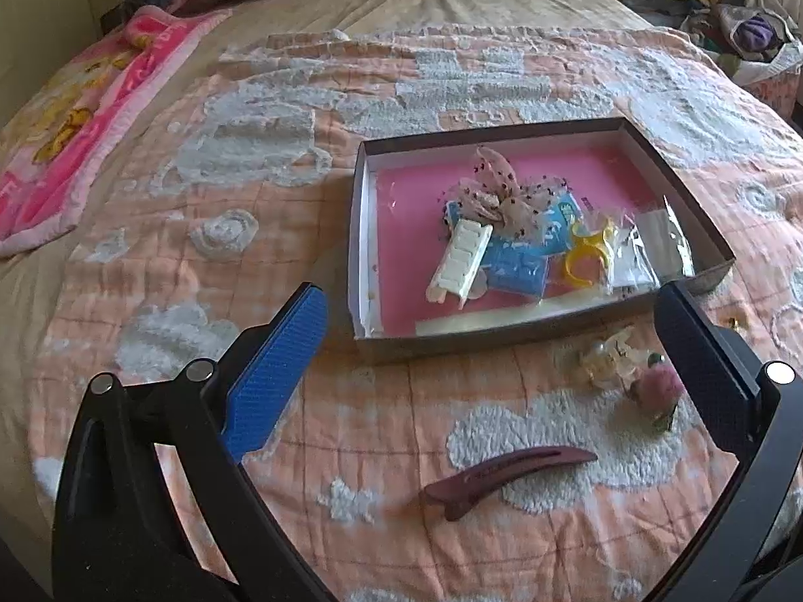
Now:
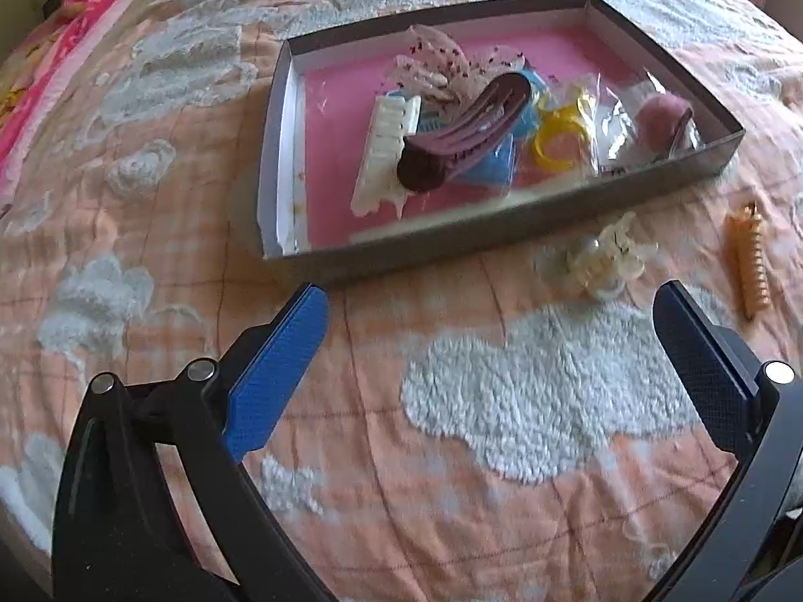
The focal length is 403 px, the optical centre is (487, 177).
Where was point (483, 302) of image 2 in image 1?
[513, 383]
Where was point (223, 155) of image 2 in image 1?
[305, 237]
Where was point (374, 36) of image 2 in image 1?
[438, 147]
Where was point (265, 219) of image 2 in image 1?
[353, 307]
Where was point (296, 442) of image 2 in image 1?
[362, 470]
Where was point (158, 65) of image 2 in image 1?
[233, 130]
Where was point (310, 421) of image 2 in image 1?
[375, 456]
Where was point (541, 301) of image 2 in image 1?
[556, 386]
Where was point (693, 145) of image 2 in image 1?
[690, 272]
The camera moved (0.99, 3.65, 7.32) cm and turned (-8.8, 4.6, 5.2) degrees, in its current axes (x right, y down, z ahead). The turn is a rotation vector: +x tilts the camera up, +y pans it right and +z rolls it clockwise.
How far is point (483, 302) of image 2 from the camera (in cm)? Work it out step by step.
Match in image 1: (513, 383)
Lens distortion: too large to triangulate
Depth ≈ 20.1 cm
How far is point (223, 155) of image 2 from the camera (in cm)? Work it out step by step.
Match in image 1: (305, 237)
Lens distortion: too large to triangulate
Depth ≈ 25.9 cm
